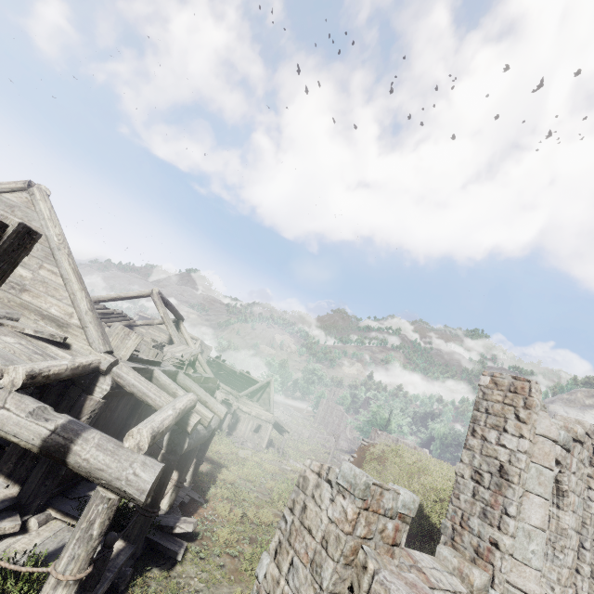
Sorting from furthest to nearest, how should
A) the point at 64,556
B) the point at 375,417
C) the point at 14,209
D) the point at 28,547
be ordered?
the point at 375,417
the point at 14,209
the point at 28,547
the point at 64,556

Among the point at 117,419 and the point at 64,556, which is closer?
the point at 64,556

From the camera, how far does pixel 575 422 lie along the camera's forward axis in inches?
385

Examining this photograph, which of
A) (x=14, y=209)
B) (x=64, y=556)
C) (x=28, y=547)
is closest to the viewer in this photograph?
(x=64, y=556)

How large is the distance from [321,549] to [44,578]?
4.52 m

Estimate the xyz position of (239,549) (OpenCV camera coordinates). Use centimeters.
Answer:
(-149, 660, 775)

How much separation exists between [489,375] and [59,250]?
1188 centimetres

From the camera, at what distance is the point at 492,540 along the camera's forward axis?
627 cm

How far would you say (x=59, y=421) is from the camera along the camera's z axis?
4684 millimetres

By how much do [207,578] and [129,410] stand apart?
15.1 feet

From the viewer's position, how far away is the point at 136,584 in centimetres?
578

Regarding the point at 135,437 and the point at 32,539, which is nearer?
the point at 135,437

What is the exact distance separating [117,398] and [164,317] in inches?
371

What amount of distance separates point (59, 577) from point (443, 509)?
41.0 ft

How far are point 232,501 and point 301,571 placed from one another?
7.63m

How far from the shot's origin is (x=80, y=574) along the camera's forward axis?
4066 mm

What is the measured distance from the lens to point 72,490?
7027mm

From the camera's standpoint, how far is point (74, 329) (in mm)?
7246

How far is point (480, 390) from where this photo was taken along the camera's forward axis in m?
8.02

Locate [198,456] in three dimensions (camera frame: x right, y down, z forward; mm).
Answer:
(-3526, 5678, 10594)

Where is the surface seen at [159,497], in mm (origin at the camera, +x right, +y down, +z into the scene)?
(-2951, 4283, 6359)

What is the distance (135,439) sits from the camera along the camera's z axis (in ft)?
15.8

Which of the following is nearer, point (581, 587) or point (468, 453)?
point (468, 453)
